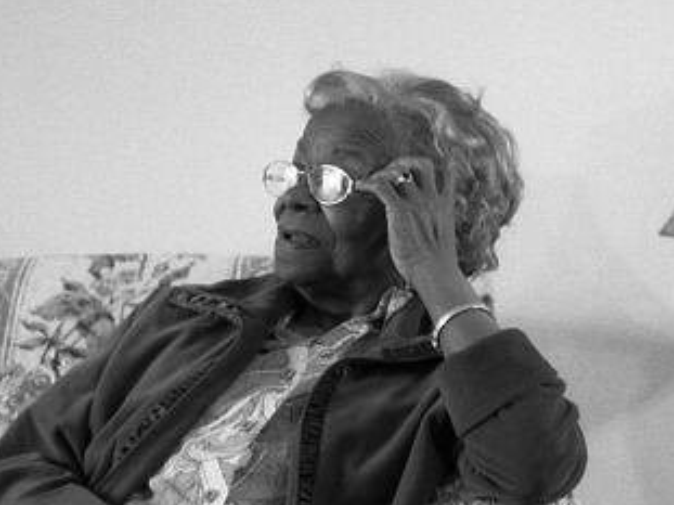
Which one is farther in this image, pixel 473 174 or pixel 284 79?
pixel 284 79

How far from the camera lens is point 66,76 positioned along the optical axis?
2.53 meters

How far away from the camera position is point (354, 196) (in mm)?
1830

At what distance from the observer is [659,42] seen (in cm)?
240

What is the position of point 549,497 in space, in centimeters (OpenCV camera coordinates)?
(23, 27, 157)

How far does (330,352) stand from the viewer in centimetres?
182

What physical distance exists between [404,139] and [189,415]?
440 mm

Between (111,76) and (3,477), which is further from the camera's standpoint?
(111,76)

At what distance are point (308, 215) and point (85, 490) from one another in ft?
1.43

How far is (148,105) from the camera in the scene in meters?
2.51

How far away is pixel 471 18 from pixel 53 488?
1098 millimetres

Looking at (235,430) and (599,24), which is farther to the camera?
(599,24)

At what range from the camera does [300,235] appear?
6.09ft

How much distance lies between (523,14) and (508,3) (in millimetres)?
31

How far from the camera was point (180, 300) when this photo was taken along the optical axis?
1936mm

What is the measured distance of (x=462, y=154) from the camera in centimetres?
189

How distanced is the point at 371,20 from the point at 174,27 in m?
0.34

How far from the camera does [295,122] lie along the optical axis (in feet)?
8.13

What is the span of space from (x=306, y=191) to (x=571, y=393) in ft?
2.46

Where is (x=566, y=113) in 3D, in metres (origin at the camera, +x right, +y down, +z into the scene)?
(0.38, -0.23, 2.40)

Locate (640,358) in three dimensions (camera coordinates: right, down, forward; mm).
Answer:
(500, 174, 2371)
